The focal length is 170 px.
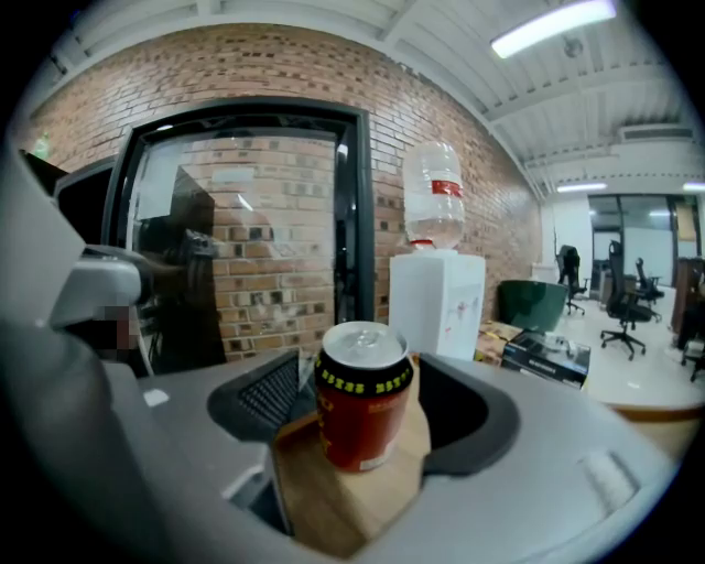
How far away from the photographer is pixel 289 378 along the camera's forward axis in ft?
0.235

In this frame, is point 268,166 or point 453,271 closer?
point 268,166

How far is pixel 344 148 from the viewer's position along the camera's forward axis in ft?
0.615

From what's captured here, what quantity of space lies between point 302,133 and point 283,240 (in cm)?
14.9

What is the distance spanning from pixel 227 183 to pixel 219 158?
0.041 metres

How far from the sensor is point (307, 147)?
0.613 feet

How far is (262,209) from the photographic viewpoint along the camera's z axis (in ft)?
0.602

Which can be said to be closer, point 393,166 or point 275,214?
point 275,214

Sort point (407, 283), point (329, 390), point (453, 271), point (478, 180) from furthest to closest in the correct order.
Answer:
point (478, 180)
point (407, 283)
point (453, 271)
point (329, 390)

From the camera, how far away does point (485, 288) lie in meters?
1.231

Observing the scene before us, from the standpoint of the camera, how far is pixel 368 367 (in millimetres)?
76

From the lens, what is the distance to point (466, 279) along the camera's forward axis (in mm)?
500

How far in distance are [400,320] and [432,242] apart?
319mm

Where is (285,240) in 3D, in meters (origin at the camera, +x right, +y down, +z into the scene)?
(-0.086, -0.045, 0.199)

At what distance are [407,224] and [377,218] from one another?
149 mm

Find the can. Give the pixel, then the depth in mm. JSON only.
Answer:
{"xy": [364, 410], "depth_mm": 69}

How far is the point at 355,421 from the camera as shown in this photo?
0.071 meters

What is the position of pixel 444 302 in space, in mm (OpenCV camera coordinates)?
(272, 79, 459)
